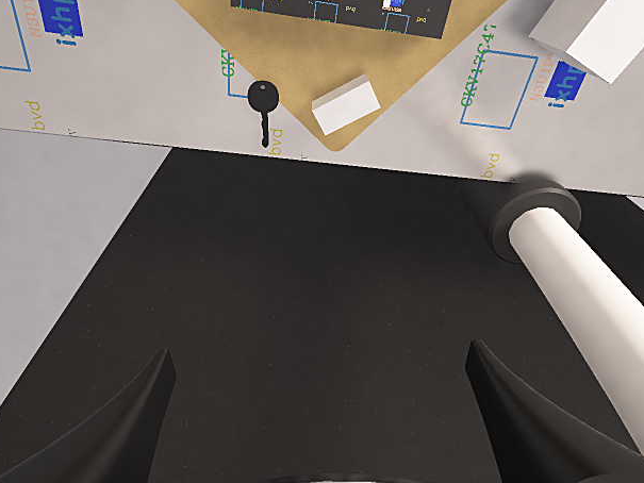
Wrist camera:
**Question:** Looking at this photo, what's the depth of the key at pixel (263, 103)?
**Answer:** 35.6 centimetres.

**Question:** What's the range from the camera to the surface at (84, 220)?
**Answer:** 141.1 centimetres.

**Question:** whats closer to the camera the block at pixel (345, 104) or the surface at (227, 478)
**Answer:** The block at pixel (345, 104).

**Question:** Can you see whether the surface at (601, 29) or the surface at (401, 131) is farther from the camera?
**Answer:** The surface at (401, 131).

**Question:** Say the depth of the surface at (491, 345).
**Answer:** 61.7 centimetres.

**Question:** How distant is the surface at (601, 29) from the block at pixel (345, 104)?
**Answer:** 17.8 centimetres.

